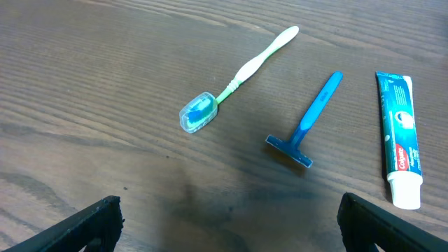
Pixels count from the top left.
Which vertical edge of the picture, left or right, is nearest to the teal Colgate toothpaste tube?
right
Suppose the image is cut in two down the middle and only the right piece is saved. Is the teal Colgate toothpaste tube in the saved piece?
yes
